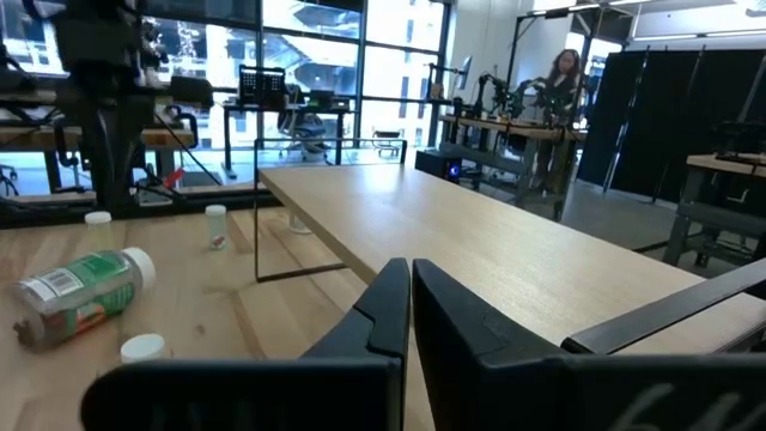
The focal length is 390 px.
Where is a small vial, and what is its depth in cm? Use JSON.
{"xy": [217, 210], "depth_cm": 54.9}
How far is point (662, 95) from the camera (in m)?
3.902
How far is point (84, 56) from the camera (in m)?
0.331
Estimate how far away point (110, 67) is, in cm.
35.3
